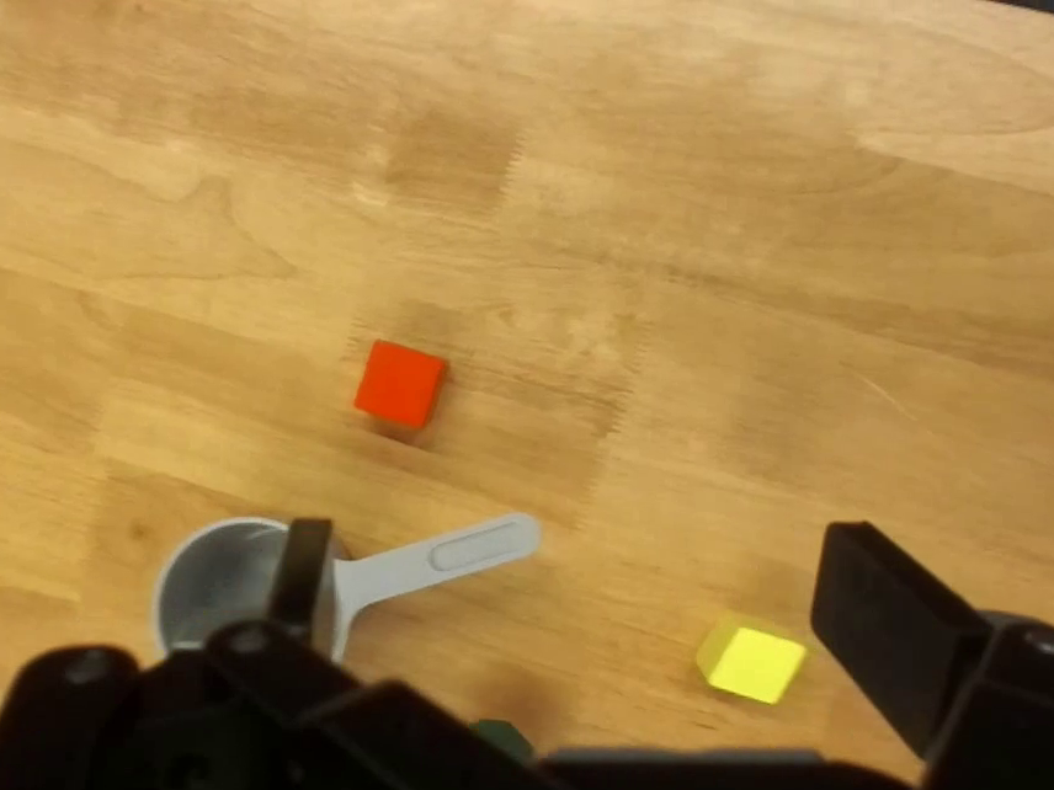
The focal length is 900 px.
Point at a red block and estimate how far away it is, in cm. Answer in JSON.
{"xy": [400, 384], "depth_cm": 40.1}
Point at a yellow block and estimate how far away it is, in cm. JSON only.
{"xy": [756, 666], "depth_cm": 38.1}
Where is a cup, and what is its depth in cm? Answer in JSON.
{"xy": [216, 590], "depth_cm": 44.1}
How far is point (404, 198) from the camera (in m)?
0.42
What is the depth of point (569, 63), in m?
0.41
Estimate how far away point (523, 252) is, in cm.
41.9
